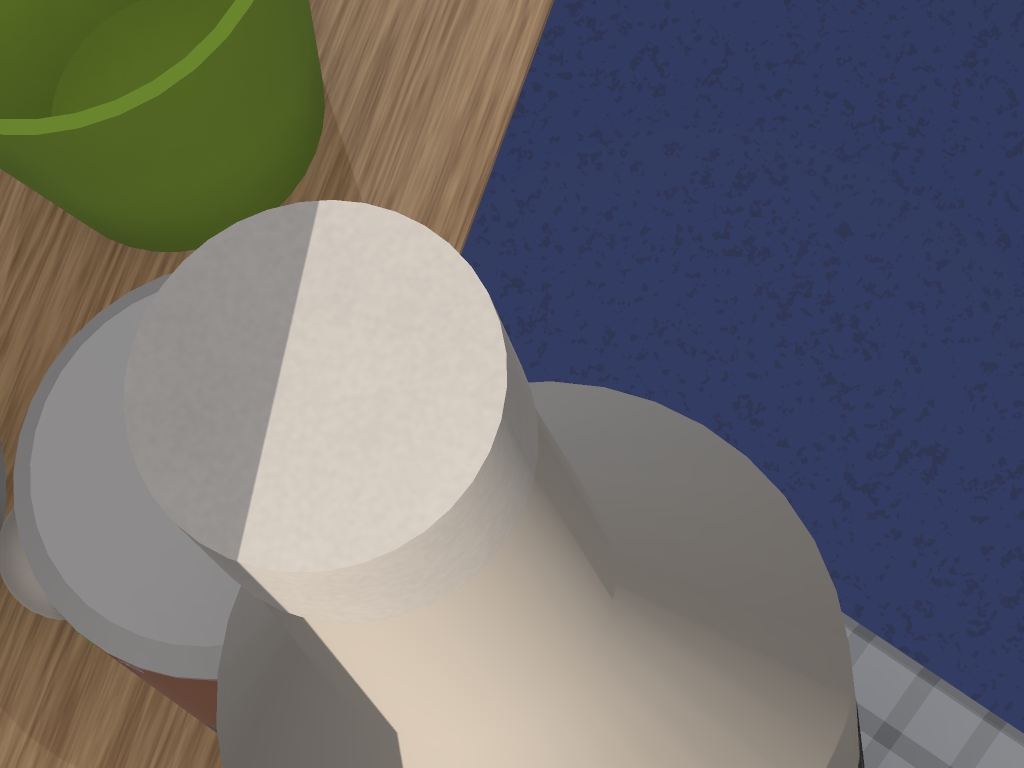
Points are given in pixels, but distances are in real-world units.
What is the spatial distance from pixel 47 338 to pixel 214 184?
59 millimetres

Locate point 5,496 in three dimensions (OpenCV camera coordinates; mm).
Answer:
(-103, 23, 522)

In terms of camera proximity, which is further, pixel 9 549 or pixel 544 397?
pixel 9 549

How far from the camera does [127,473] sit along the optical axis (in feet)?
1.27

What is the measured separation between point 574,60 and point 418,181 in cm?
76.9

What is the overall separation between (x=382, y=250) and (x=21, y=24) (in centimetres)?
34.7

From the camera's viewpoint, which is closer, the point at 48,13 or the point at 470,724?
the point at 470,724

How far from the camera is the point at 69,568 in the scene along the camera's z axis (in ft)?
1.26

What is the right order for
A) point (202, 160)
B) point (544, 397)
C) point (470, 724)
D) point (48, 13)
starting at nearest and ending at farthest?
1. point (470, 724)
2. point (544, 397)
3. point (202, 160)
4. point (48, 13)

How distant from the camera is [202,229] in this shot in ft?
1.71

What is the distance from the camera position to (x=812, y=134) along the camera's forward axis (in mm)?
1257

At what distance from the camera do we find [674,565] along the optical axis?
0.876ft

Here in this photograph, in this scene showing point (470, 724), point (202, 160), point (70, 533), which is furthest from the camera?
point (202, 160)

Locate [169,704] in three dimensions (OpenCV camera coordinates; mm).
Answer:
(-67, 63, 504)

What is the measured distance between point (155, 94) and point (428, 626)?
246mm

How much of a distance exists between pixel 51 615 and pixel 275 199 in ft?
0.32

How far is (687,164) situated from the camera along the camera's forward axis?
1262 millimetres

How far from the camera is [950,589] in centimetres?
117.6

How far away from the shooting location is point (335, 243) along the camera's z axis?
200 mm

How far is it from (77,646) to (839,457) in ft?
2.41

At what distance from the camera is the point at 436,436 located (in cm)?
19.4

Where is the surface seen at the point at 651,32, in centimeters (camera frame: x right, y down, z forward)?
(7.0, -17.5, 128.7)

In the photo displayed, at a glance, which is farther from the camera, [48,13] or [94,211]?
[48,13]
